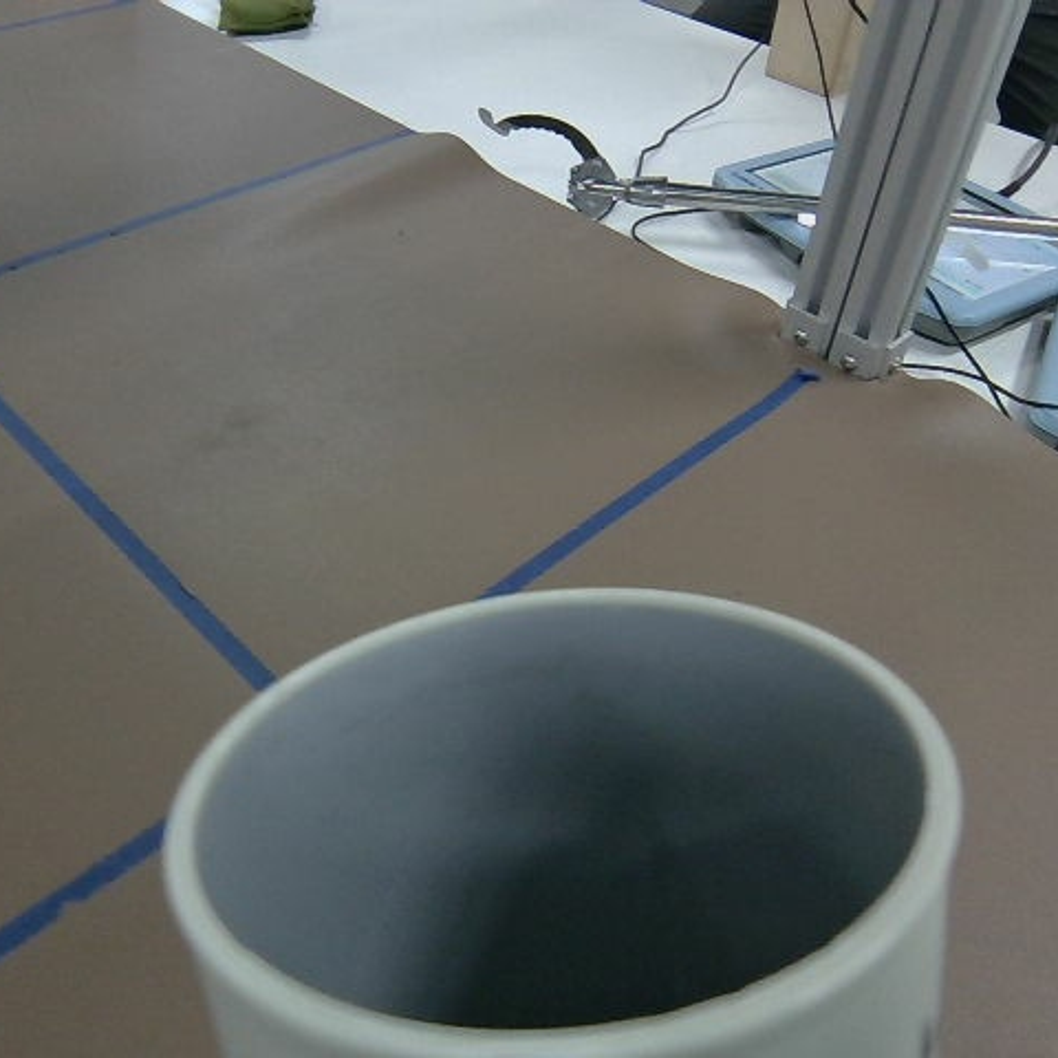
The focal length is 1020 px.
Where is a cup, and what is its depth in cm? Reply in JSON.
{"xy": [602, 821], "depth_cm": 15.3}
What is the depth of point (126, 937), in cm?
33.5
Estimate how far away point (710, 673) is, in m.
0.139
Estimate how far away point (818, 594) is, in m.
0.462
